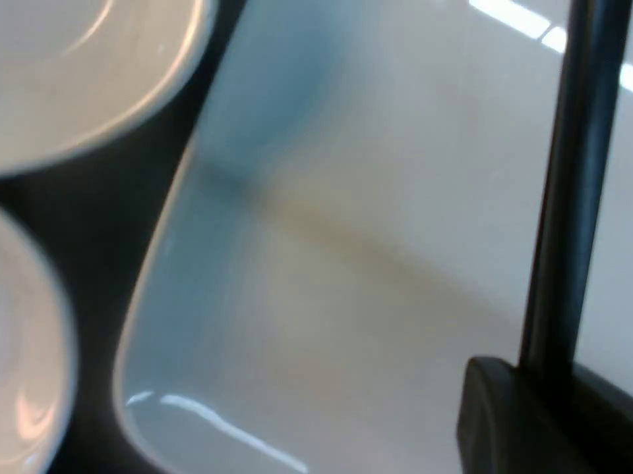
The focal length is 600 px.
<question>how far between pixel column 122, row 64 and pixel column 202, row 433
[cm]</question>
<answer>11.8</answer>
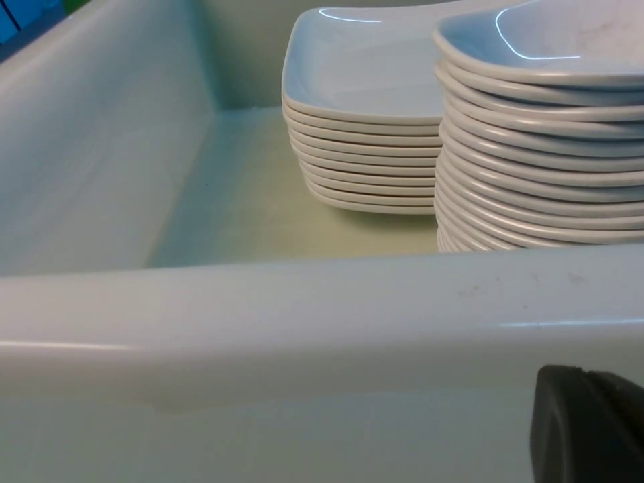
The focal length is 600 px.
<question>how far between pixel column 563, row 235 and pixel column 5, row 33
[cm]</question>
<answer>84.9</answer>
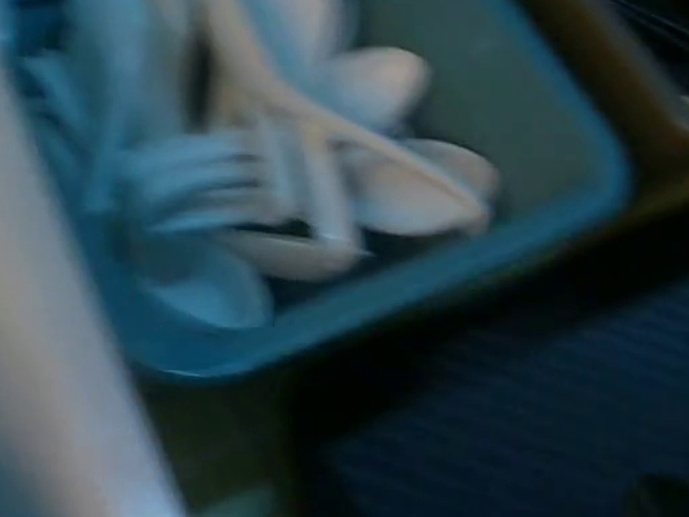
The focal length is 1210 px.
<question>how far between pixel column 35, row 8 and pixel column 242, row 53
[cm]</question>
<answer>10.7</answer>
